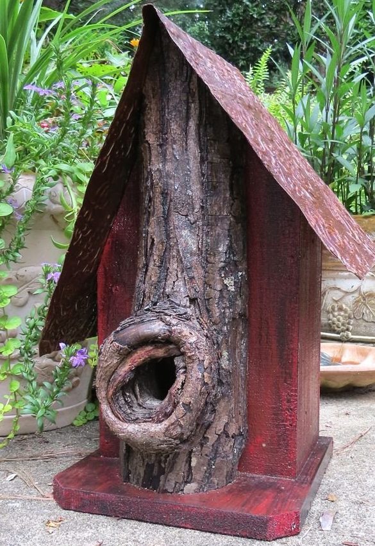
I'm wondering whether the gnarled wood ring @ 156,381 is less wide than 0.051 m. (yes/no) no
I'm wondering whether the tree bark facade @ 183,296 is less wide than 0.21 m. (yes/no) yes
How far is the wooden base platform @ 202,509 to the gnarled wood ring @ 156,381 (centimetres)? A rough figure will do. 12 cm
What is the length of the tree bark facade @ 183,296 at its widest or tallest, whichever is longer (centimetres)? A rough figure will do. 41 cm
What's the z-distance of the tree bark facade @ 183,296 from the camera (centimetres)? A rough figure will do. 76 cm
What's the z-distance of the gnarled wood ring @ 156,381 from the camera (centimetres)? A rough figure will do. 78 cm
